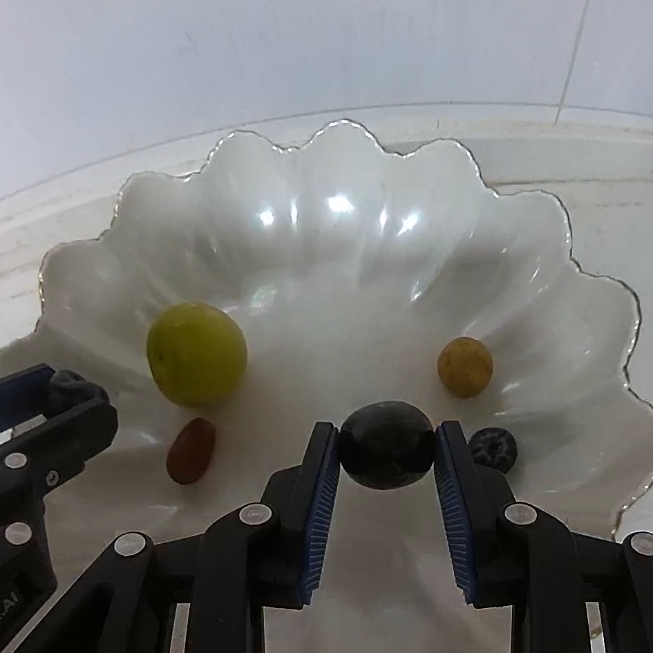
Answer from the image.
the small tan fruit at [466, 366], width
A: 1.6 cm
B: 1.0 cm
C: 2.6 cm
C
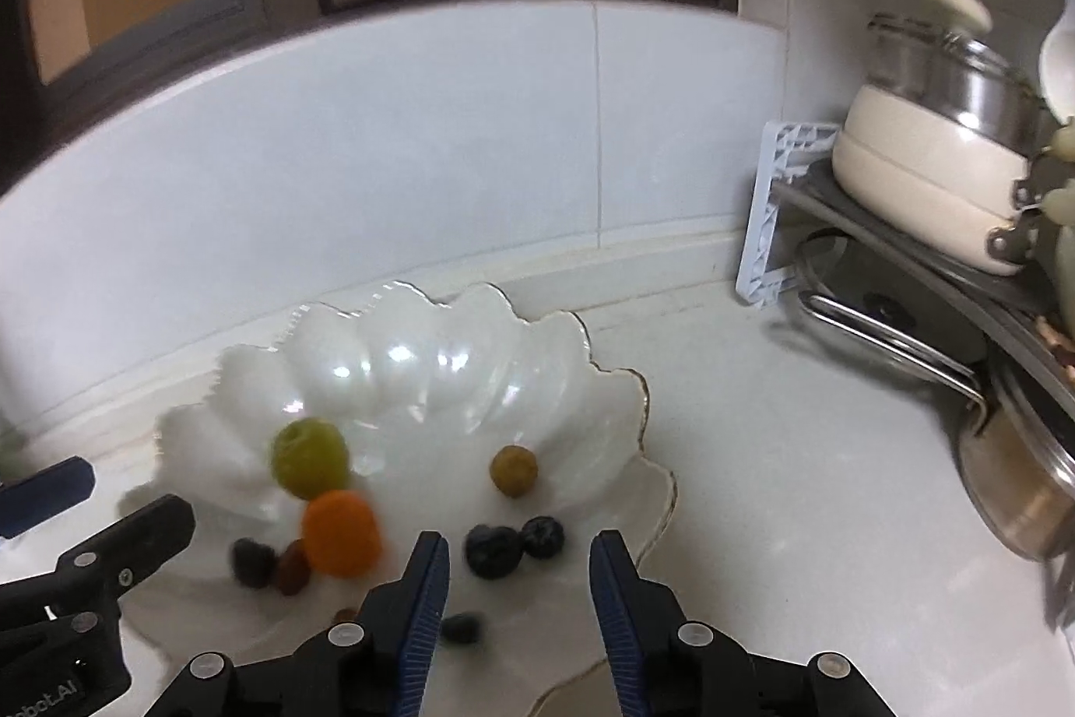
the small dark round fruit at [492, 548], width
A: 2.7 cm
B: 5.7 cm
A
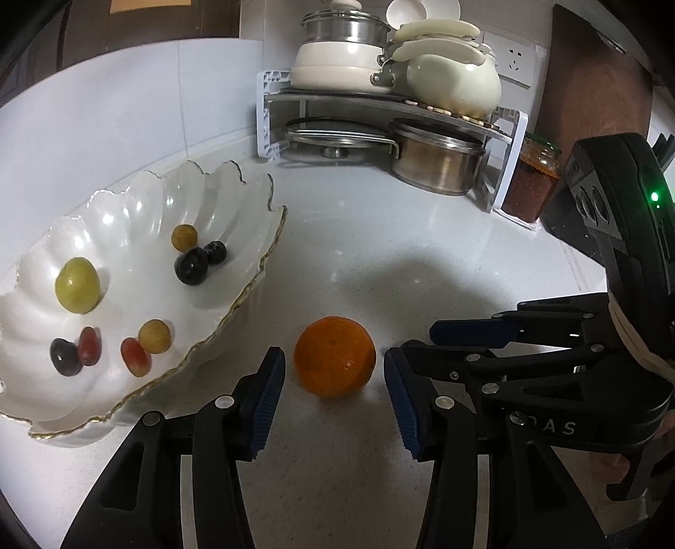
the orange, width
A: 8.8 cm
B: 4.4 cm
B
